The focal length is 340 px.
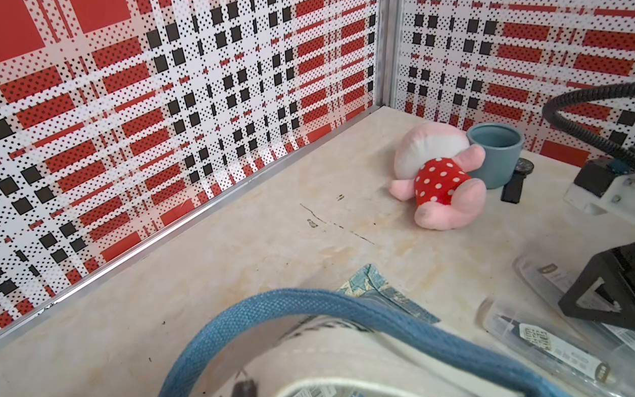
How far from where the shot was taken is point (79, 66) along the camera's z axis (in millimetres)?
403

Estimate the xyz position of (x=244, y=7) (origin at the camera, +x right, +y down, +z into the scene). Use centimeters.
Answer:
(-12.2, -29.1, 54.8)

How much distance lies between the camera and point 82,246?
0.502 metres

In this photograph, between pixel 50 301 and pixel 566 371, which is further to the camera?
pixel 50 301

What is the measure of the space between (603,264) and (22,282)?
2.378ft

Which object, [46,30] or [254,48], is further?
[254,48]

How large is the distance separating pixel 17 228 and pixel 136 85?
0.261 meters

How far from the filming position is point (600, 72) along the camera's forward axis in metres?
0.621

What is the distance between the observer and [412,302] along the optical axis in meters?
0.451

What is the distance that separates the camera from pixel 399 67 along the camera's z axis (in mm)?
847

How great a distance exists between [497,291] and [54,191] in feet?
2.009

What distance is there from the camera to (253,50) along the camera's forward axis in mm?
597

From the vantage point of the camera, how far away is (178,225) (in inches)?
23.47

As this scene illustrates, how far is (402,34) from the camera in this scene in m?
0.805

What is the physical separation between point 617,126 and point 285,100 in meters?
0.542

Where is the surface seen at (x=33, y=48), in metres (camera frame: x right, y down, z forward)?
(-0.343, -0.171, 0.358)
